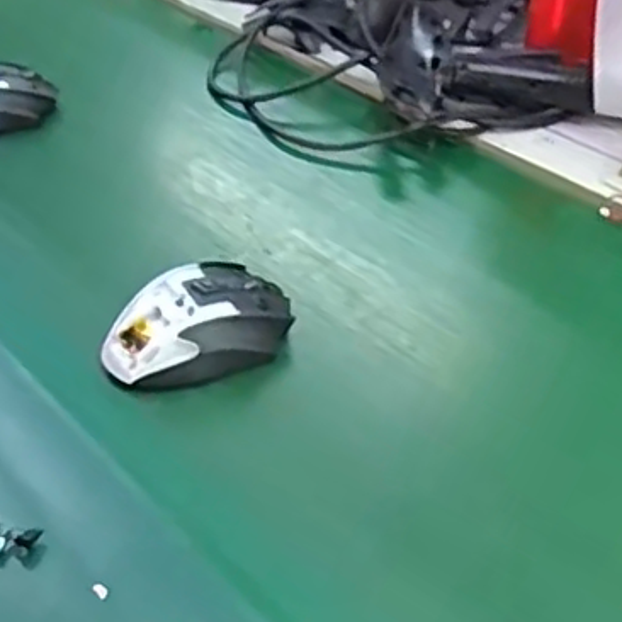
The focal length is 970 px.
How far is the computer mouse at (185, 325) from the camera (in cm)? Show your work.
Edge pixels: (99, 360), (288, 297)
Real span ~ 12.0 cm
Span in pixels = sqrt((288 - 99)**2 + (360 - 297)**2) = 199 px
Distance = focal length * real span / span in pixels = 970 * 12.0 / 199 = 58.5 cm
